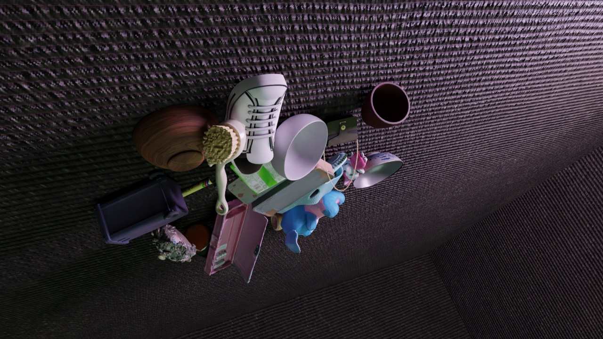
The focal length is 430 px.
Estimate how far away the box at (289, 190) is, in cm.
99.3
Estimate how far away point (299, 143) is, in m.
0.82
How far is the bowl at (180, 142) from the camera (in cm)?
73.5
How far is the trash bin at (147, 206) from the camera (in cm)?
87.0
